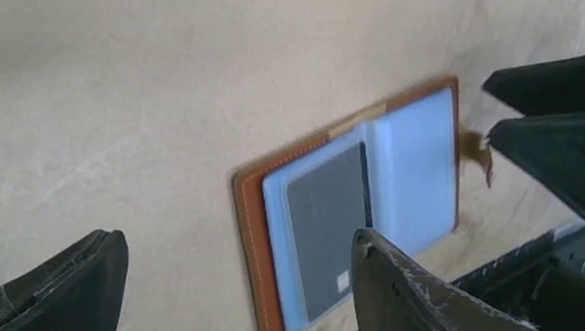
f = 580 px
sensor-to-spot at pixel [62, 300] distance (inches):
3.9
greater camera distance (the spot at pixel [472, 303], the spot at pixel [275, 106]):
spot at pixel [275, 106]
the spot at pixel [483, 283] camera distance (inches):
17.6
distance between the spot at pixel [275, 106] and the spot at pixel [418, 163] (inches):
4.2
farther of the spot at pixel [418, 163] and the spot at pixel [2, 66]:
spot at pixel [418, 163]
sensor-to-spot at pixel [192, 100] distance (inches):
9.1
